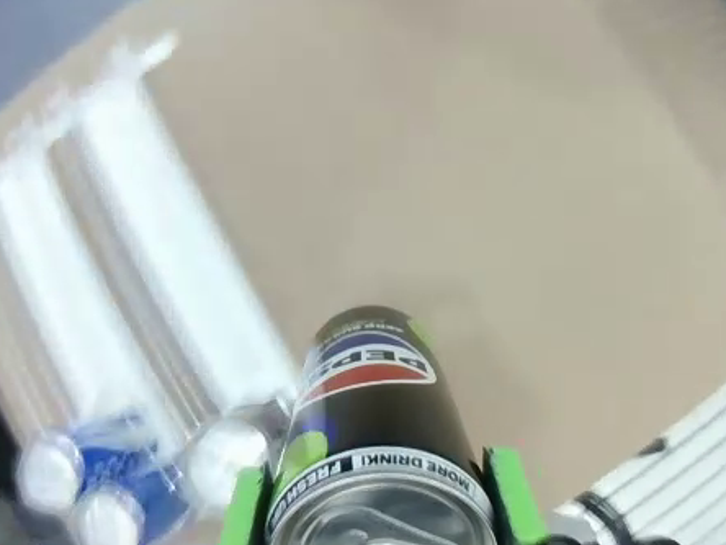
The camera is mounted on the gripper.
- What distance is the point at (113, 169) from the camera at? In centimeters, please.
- about 49.5 cm
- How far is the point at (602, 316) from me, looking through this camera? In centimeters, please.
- about 45.0 cm
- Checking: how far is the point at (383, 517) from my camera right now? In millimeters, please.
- about 114 mm
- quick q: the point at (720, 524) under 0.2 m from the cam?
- no
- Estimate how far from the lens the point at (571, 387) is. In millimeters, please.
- about 447 mm
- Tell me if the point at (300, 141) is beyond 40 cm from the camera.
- yes
